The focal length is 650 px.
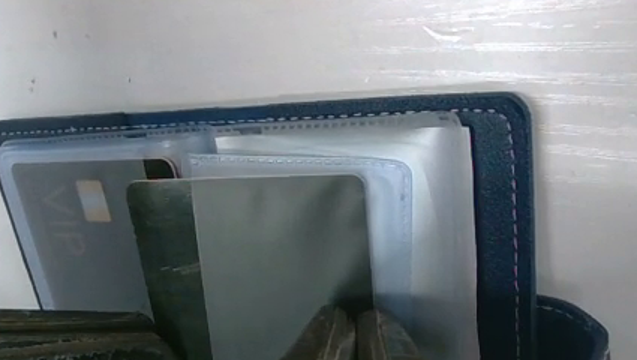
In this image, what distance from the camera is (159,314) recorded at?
0.553 ft

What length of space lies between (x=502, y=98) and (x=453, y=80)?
0.43 inches

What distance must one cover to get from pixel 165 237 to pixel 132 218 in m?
0.011

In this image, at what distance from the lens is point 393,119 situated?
0.440ft

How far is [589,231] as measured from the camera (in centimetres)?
12.2

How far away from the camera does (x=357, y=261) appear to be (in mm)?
141

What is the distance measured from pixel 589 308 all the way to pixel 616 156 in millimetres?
32

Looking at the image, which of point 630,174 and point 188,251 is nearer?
point 630,174

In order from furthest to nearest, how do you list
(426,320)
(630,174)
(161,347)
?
(161,347) > (426,320) > (630,174)

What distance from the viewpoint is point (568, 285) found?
0.416ft

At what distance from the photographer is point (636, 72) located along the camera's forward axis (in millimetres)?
111

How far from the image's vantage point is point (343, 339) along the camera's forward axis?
0.119 m

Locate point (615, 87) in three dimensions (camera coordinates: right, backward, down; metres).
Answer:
(0.053, -0.113, -0.016)

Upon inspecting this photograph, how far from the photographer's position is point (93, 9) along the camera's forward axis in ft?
0.554

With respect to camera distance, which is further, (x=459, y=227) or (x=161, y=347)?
(x=161, y=347)

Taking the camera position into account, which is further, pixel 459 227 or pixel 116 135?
pixel 116 135

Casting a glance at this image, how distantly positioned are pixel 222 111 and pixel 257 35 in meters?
0.020

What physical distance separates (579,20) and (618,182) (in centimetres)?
3.0

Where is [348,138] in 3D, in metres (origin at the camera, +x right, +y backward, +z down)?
(0.007, -0.139, -0.008)

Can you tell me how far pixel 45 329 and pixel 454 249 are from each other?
91mm

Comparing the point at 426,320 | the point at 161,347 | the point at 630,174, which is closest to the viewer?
the point at 630,174

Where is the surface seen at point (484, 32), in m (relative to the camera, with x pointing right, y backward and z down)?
(0.031, -0.122, -0.027)

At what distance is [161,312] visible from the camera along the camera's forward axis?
0.168 m
